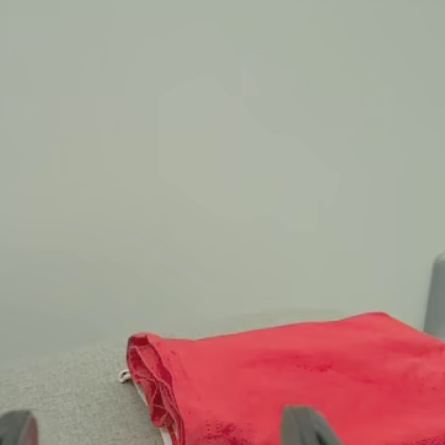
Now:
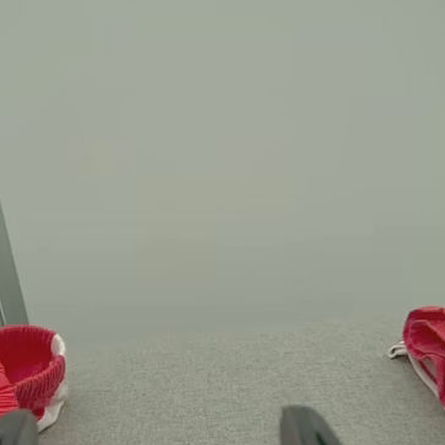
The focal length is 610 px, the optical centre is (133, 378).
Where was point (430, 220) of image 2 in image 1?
[181, 240]
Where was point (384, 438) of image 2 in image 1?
out of view
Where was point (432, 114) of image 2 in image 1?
[167, 144]
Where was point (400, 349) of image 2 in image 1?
[126, 374]
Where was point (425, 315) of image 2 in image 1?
[136, 341]
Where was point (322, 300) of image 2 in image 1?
[95, 323]
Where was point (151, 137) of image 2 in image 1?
out of view
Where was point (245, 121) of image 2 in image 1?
out of view
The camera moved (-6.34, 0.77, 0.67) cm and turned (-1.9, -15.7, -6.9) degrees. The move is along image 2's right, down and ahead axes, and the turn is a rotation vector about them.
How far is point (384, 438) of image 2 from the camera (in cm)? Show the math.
Match in image 1: out of view, so can't triangulate
Depth by eye ≈ 31.9 cm
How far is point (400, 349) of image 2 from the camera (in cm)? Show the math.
Match in image 1: (126, 374)
Lens distortion: small
Corrected for the turn = (126, 374) rotated by (1.9, 15.7, 6.9) degrees = (298, 363)
Shift in x = 298 - 400 = -102 px
Pixels from centre = 298 - 133 = 165 px
Depth = (focal length * move right - pixels from centre * move ahead) / shift = (610 * (-6.34) - 165 * 0.67) / (-102) = (-3867.4 - 110.55) / (-102) = -3977.95 / (-102) = 39.0 cm
